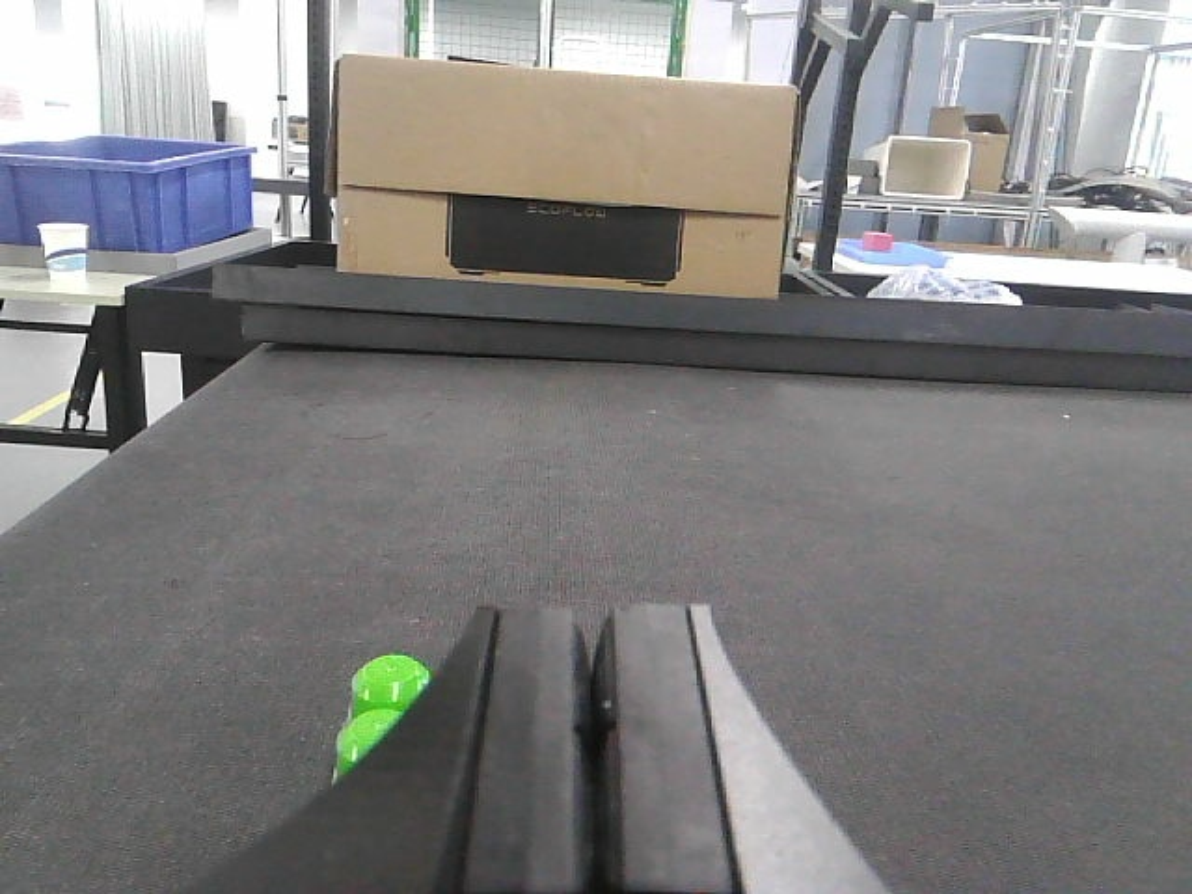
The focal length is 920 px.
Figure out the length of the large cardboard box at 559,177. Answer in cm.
Approx. 45.3 centimeters.
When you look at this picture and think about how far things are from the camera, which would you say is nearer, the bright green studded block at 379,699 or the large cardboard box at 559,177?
The bright green studded block.
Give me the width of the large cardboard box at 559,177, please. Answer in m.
Approx. 0.206 meters.
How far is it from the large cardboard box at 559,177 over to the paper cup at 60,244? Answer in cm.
Approx. 83.8 centimeters.
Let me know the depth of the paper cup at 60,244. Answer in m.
Approx. 1.337 meters.
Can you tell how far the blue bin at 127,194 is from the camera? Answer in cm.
Approx. 139.7 centimeters.
